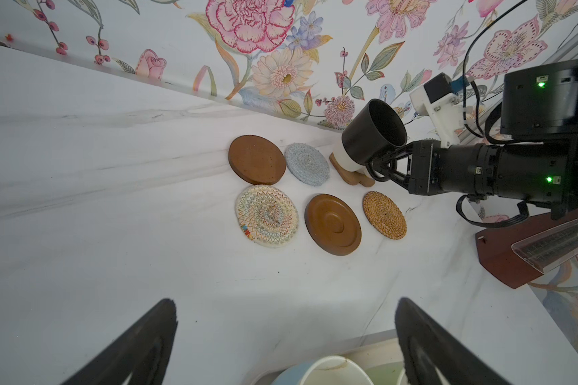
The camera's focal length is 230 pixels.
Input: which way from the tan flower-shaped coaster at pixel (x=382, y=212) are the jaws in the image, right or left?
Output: left
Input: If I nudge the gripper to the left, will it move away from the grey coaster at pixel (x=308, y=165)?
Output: yes
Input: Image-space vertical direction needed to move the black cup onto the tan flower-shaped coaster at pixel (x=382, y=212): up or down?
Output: down
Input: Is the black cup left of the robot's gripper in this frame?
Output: no
